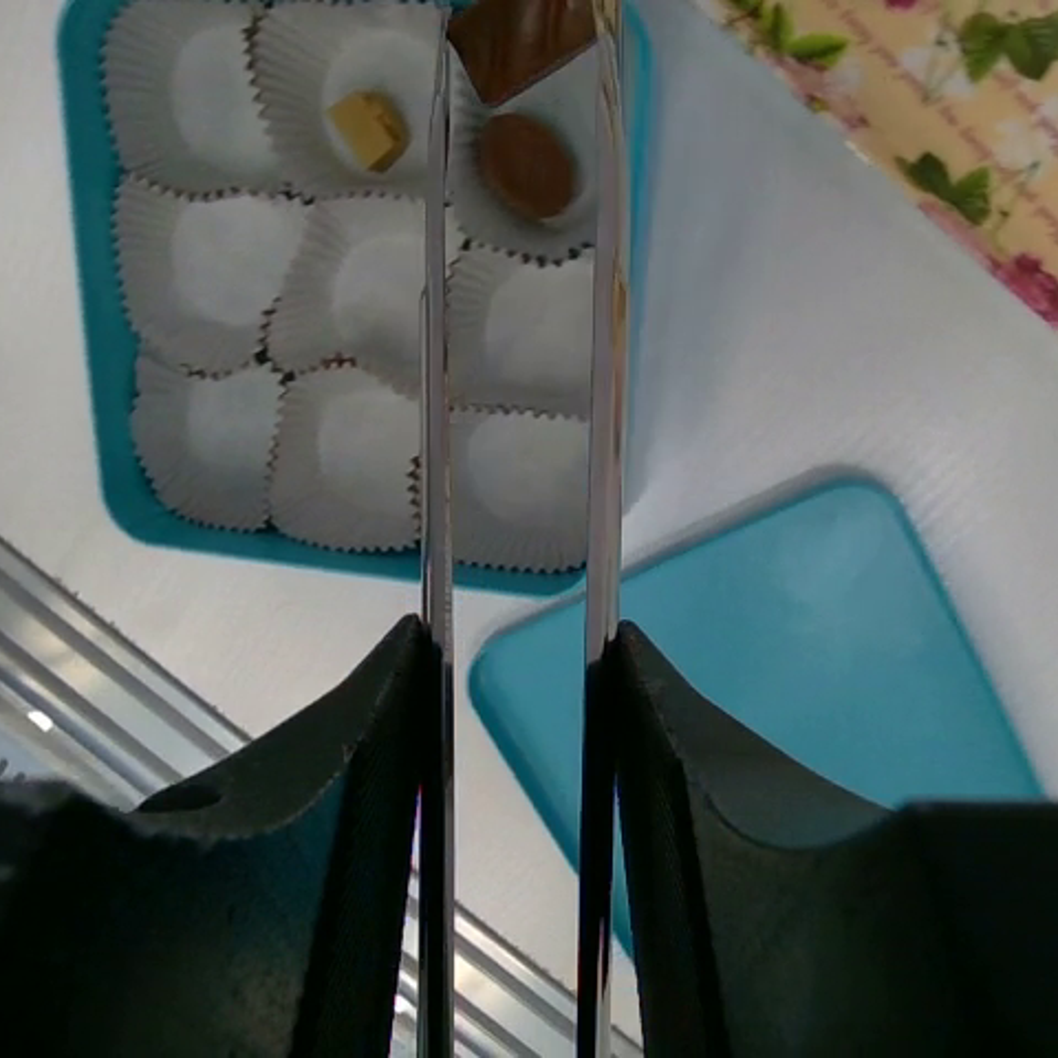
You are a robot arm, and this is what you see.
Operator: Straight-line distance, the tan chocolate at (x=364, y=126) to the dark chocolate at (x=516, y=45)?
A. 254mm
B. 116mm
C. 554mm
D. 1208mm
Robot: B. 116mm
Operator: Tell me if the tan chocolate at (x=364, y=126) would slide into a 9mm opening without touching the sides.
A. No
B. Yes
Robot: A. No
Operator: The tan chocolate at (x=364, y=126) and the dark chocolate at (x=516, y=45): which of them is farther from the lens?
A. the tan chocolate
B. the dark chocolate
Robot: A. the tan chocolate
